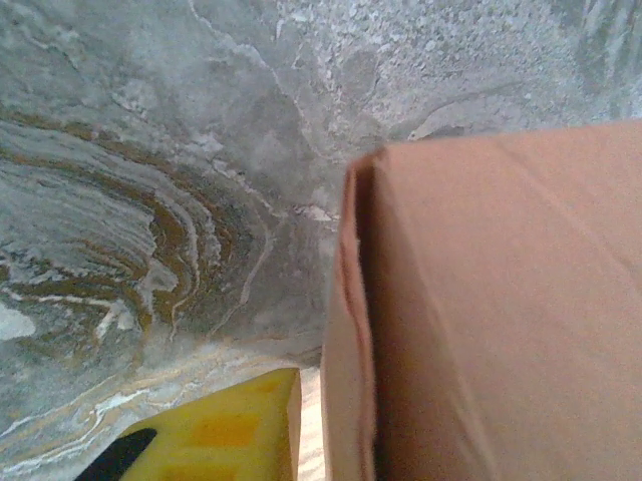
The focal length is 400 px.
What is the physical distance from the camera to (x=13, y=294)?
0.241 feet

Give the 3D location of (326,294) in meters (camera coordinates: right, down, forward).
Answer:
(0.000, 0.015, 0.115)

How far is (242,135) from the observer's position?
8.5cm

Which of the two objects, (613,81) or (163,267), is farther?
(613,81)

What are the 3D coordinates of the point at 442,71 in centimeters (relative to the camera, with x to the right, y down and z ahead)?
(3.2, -4.6, 10.7)

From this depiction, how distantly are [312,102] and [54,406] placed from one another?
0.291 ft

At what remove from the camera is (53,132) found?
6.8 cm

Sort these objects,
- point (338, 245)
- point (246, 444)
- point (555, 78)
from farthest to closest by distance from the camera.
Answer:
point (555, 78) → point (338, 245) → point (246, 444)

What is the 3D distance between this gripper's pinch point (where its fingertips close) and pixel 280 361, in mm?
27

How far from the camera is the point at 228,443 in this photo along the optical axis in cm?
6.3

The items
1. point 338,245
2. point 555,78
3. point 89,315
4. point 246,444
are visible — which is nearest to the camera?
point 246,444

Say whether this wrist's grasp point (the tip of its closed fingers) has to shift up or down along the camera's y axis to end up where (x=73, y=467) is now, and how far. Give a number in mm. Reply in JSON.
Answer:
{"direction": "down", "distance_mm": 19}

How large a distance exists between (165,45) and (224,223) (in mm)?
38

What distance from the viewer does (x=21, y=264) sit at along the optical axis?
7.2 centimetres

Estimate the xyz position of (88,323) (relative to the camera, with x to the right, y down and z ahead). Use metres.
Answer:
(-0.050, 0.017, 0.083)

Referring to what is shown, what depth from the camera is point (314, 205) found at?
102 mm

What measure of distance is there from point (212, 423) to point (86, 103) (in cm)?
6.1

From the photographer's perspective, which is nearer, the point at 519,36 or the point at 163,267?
the point at 163,267

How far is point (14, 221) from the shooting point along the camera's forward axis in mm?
70

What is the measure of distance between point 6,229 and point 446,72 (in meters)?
0.108

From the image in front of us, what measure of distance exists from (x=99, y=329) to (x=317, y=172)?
0.199ft

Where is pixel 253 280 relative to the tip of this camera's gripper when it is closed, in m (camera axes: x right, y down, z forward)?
(-0.020, -0.025, 0.007)

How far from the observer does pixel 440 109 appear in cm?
11.2

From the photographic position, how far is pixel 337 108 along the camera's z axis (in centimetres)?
9.5

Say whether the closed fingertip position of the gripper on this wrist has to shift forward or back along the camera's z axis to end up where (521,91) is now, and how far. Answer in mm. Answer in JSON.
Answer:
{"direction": "forward", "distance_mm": 34}

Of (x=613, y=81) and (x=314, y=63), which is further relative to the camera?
(x=613, y=81)

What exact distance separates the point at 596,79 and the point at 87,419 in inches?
7.69
